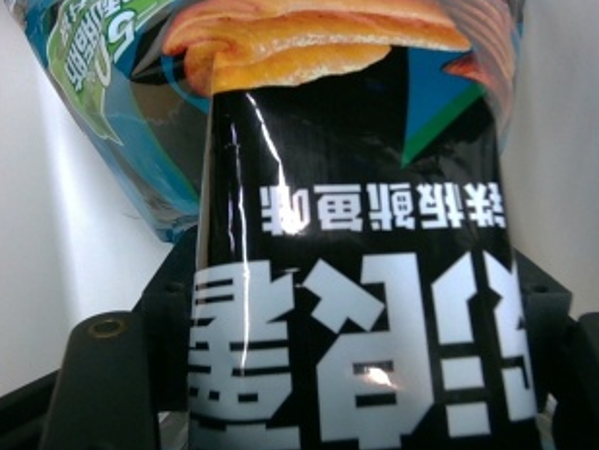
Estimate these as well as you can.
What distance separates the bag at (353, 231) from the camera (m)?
The bag at (353, 231) sits about 0.063 m away.

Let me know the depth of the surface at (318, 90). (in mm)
Depth: 64 mm.

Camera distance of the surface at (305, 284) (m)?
The surface at (305, 284) sits about 0.062 m away.

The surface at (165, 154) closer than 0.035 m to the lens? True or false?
false

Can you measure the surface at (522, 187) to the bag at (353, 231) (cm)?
About 13.7 cm apart.

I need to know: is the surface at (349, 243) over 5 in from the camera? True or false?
false

